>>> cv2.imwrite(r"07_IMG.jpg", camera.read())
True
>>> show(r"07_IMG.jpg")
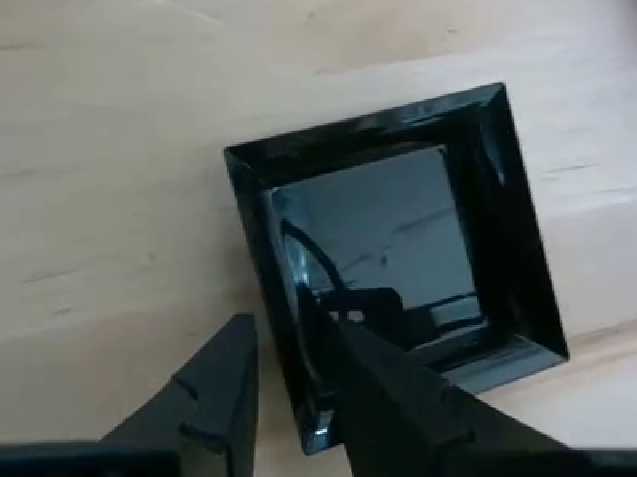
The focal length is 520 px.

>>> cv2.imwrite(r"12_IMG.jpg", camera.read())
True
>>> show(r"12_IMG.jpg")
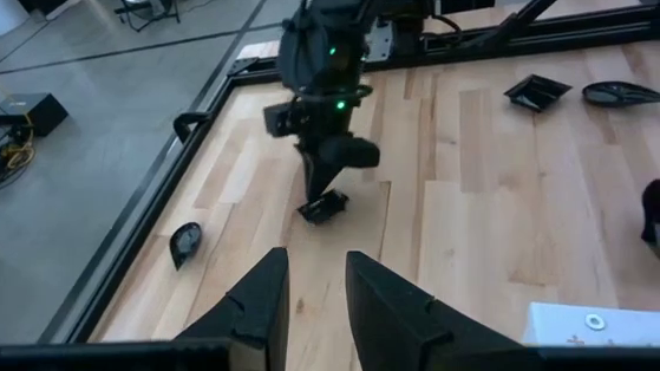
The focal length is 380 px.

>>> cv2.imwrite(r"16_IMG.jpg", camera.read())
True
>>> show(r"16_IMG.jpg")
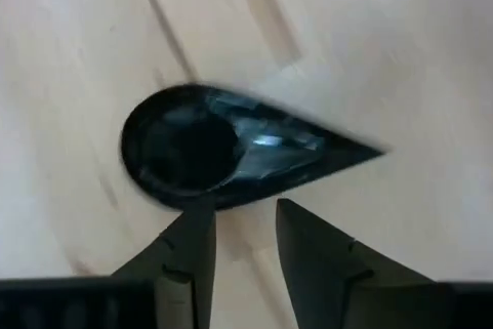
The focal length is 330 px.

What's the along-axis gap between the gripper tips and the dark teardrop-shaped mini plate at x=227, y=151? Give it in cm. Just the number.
3.2

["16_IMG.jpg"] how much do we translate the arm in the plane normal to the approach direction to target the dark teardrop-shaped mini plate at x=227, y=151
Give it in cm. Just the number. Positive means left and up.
(+0.7, +1.0)

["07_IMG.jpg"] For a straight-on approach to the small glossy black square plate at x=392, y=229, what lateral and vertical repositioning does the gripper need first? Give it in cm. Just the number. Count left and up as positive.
(-2.0, +2.0)

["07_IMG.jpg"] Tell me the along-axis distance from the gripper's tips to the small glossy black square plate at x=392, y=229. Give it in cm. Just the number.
1.3

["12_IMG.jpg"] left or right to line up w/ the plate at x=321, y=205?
right

